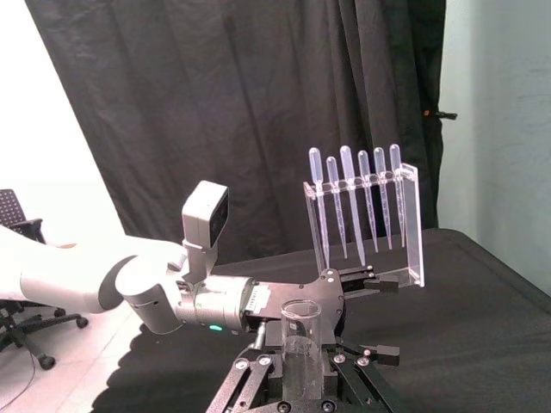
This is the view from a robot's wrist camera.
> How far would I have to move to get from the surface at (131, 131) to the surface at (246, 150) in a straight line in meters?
The distance is about 0.48 meters.
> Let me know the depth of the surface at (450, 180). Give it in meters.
It's roughly 1.33 meters from the lens.
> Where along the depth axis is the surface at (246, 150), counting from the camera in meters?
1.21 meters.
